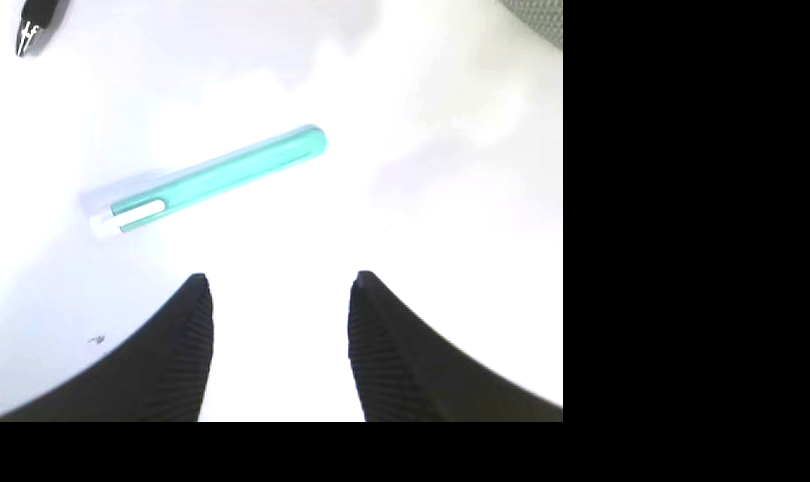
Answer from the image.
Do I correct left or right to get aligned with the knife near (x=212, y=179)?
left

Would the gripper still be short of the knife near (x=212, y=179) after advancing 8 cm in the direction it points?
yes

